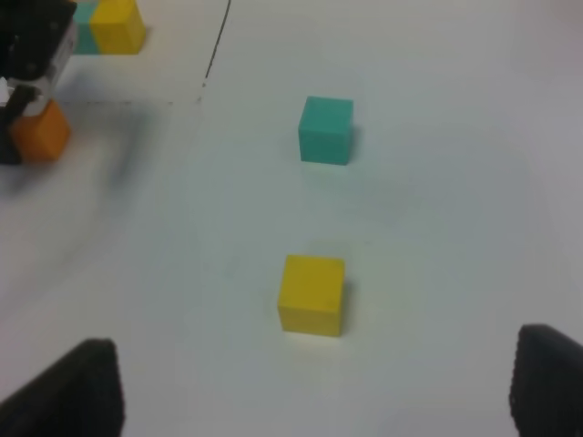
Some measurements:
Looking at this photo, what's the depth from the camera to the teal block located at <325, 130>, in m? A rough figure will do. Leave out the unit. 0.41
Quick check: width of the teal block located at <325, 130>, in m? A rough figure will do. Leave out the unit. 0.04
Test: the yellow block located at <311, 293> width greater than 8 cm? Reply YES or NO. NO.
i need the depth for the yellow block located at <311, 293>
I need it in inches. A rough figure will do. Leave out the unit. 13
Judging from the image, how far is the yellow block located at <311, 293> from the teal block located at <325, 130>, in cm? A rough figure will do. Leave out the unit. 14
